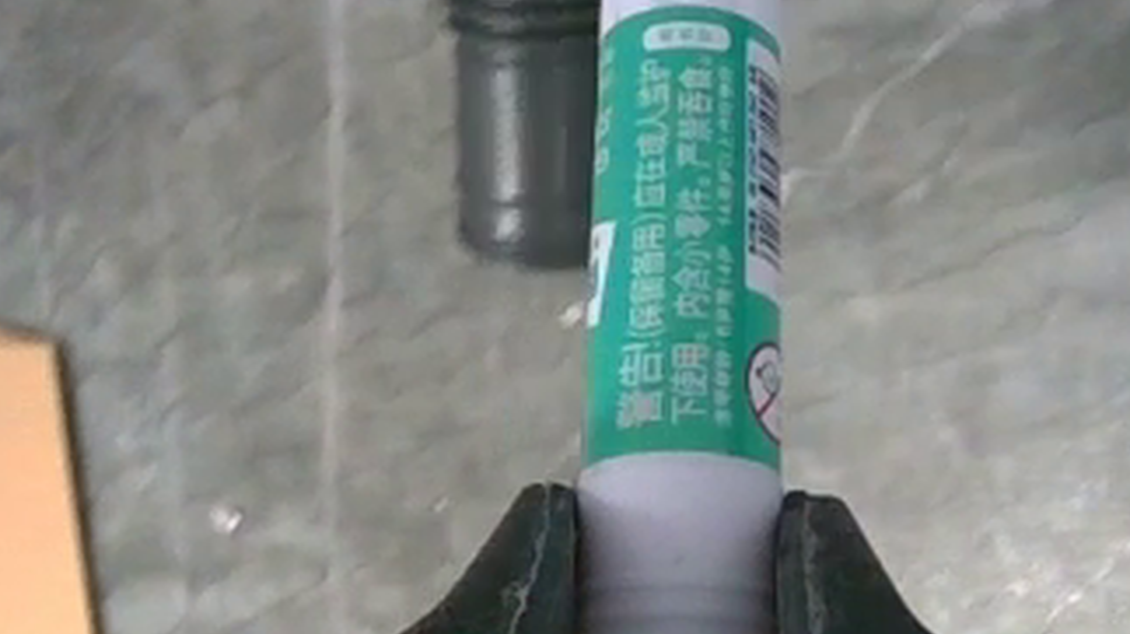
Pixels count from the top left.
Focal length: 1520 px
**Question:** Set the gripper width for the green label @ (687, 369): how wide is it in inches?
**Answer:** My estimate is 0.7 in.

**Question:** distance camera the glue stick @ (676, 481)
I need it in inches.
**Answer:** Its depth is about 5.4 in.

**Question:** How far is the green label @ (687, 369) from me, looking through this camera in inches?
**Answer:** Its depth is about 5.6 in.

